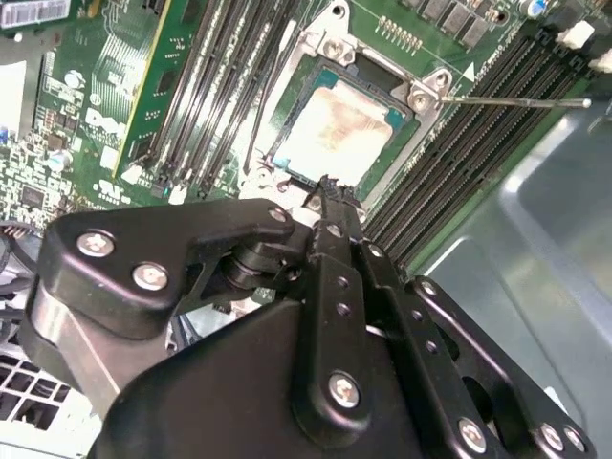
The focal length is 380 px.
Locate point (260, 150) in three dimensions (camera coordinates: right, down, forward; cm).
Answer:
(-2.2, -3.9, 19.0)

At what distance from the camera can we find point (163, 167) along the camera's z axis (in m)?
0.191

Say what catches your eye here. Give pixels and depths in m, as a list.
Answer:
- pale square cpu (336, 130): 0.179 m

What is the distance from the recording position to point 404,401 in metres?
0.075

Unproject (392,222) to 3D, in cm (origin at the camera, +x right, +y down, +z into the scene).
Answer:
(5.0, -0.3, 21.6)

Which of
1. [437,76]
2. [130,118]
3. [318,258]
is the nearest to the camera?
[318,258]

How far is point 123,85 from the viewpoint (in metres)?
0.176

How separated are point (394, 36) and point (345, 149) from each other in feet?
0.174

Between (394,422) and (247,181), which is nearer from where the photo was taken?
(394,422)

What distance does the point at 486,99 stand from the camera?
0.175 meters

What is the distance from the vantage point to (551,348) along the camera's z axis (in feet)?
0.472

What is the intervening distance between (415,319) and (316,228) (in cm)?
4.8

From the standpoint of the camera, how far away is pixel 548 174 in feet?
0.603

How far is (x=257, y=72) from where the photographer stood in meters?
0.171

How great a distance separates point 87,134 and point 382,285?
168 millimetres

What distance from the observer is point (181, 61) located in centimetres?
16.1

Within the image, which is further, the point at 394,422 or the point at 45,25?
the point at 45,25

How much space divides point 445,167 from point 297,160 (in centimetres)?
7.5
